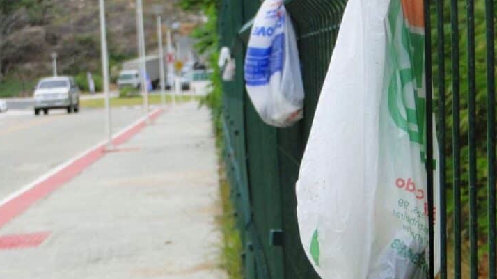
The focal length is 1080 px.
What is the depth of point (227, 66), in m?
9.02
